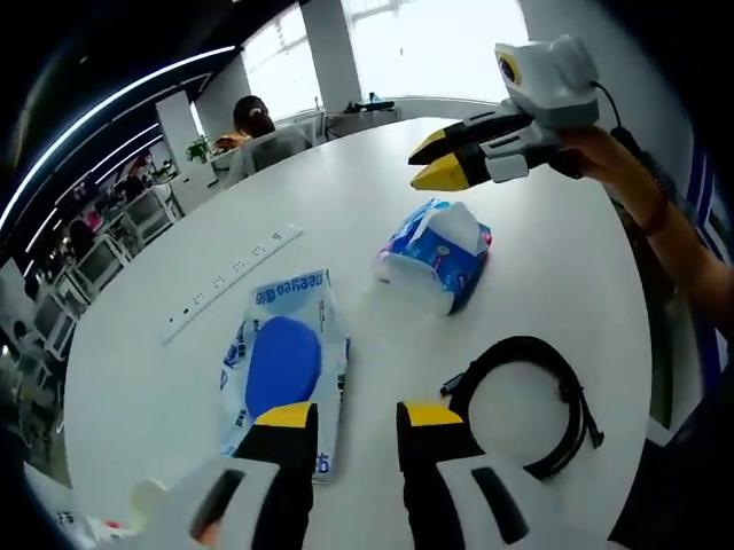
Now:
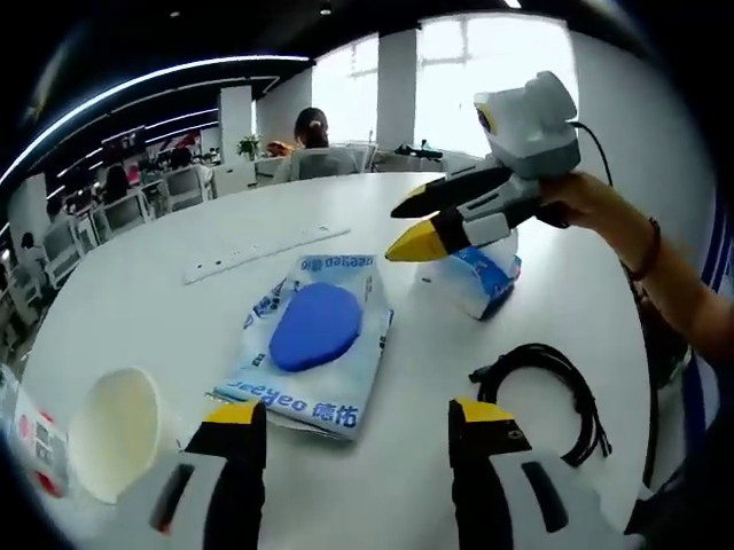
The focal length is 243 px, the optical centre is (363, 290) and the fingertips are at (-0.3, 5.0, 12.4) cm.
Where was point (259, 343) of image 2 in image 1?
[238, 398]
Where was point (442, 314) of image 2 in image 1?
[405, 318]
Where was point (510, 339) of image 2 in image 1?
[485, 335]
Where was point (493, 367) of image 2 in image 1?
[466, 374]
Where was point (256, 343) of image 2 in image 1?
[235, 398]
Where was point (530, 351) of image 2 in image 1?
[508, 345]
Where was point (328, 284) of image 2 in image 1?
[284, 318]
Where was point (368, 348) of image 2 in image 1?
[329, 392]
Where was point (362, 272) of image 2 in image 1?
[315, 294]
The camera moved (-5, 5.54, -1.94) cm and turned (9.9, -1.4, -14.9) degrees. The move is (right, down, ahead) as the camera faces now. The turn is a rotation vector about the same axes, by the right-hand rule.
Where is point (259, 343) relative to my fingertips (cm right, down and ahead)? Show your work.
In image 1: (238, 398)
Lens distortion: too large to triangulate
Estimated depth ≈ 19.3 cm
Right of the camera ≈ -8.9 cm
Down from the camera ≈ 4.5 cm
Offset = (right, down, depth) − fingertips = (-8.9, 4.5, 19.3) − (-0.3, 5.0, 12.4) = (-8.6, -0.5, 6.9) cm
Between the fingers? no
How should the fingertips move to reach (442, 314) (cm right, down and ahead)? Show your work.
In image 1: (405, 318)
Lens distortion: small
Without the rotation = (405, 318) rotated by (-9.9, 1.4, 14.9) degrees = (398, 373)
Shift in y = 373 − 314 = 59 px
Pixels from centre = 373 − 290 = 83 px
Depth = (focal length × move down − pixels from centre × move ahead) / shift = (243 × 5.54 − 83 × (-1.94)) / 59 = (1346.22 − (-161.02)) / 59 = 1507.24 / 59 = 25.5 cm
Right of the camera ≈ 8.7 cm
Down from the camera ≈ 2.6 cm
Offset = (right, down, depth) − fingertips = (8.7, 2.6, 25.5) − (-0.3, 5.0, 12.4) = (9.0, -2.4, 13.1) cm
Between the fingers? no
